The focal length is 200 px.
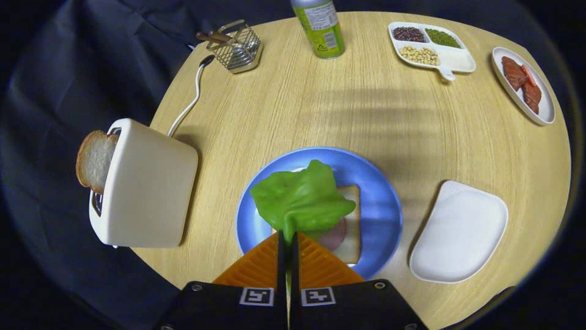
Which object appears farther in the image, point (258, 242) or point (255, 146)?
point (255, 146)

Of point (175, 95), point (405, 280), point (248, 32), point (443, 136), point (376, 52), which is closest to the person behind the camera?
point (405, 280)

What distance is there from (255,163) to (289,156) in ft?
0.247

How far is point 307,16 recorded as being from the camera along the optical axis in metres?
0.220

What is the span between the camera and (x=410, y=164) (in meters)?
0.227

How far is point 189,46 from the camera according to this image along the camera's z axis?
729 mm

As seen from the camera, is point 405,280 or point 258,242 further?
point 258,242

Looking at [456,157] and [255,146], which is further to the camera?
[255,146]

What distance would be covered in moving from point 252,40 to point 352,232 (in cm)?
45.8

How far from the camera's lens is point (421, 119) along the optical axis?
0.768ft

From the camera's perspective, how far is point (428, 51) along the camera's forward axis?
23.9cm

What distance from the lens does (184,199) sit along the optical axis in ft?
1.017

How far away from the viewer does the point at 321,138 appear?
28.3 cm

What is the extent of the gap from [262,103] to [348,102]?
6.02 inches

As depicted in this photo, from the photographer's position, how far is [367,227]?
0.719 ft

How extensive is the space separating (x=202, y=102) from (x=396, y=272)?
52.2 centimetres

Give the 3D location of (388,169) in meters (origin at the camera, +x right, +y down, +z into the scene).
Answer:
(0.122, 0.009, 0.236)

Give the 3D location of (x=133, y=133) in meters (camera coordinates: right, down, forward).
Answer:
(-0.223, -0.046, 0.212)

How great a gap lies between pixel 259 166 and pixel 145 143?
0.181 m

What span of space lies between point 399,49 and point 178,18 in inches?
35.74

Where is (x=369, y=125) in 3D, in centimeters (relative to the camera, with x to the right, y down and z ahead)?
(10.8, -6.1, 26.1)

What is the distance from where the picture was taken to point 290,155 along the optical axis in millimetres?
258

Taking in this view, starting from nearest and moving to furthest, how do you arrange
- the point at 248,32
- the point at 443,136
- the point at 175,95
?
1. the point at 443,136
2. the point at 248,32
3. the point at 175,95
